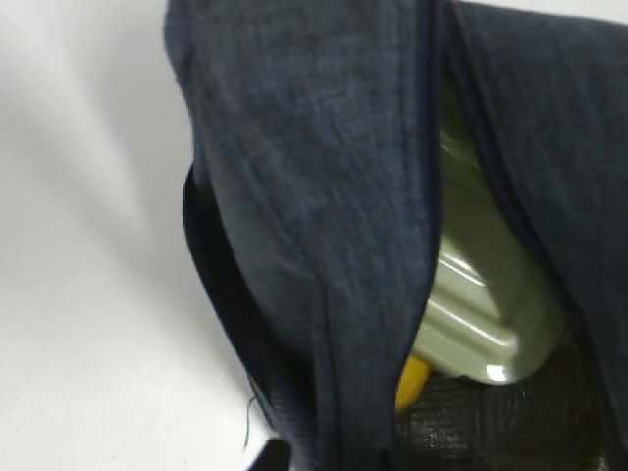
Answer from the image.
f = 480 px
What's the depth of point (x=151, y=209) in this frame? No need to be exact.
=> Approx. 288 millimetres
Check whether the distance from the camera to point (x=30, y=415) exceeds 210 millimetres. Yes or no?
=> Yes
What's the z-distance of point (x=58, y=410) from the camera? No need to be exact.
=> Approx. 279 millimetres
Estimate how far from the lens point (x=97, y=24) is. No need to be exact.
=> Approx. 284 millimetres
What is the distance between the camera and point (x=190, y=428)? No need to be exact.
=> Approx. 296 millimetres
Distance between point (x=151, y=209) and point (x=58, y=410) please
No need to be exact.
=> Approx. 126 millimetres
Estimate, in the real 3D scene, the distance from point (x=39, y=346) to point (x=26, y=308). No need to be exact.
=> Approx. 23 millimetres
